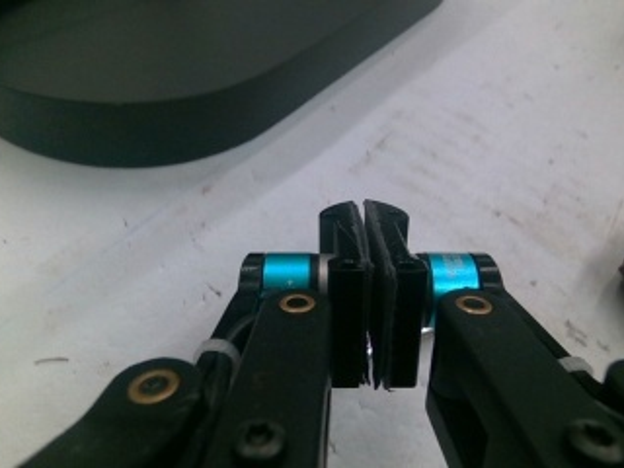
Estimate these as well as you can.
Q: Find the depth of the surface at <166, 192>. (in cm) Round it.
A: Roughly 15 cm.
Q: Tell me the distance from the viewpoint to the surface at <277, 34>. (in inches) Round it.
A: Looks like 8 in.
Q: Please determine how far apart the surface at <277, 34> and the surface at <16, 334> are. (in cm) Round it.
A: About 17 cm, straight-line.
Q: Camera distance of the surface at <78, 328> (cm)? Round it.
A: I'd say 12 cm.
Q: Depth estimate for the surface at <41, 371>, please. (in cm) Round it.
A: Around 12 cm.
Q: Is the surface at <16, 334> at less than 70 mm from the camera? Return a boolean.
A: False
